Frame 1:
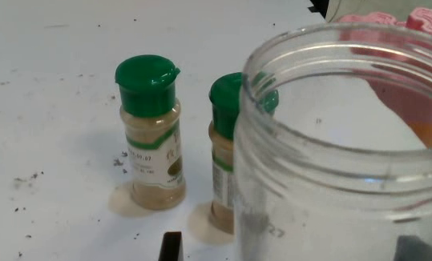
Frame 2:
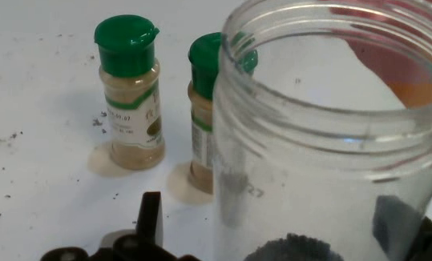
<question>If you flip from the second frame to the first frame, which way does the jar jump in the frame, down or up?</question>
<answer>down</answer>
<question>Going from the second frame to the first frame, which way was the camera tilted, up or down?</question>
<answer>up</answer>
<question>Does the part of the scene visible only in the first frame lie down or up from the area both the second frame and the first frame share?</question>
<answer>up</answer>
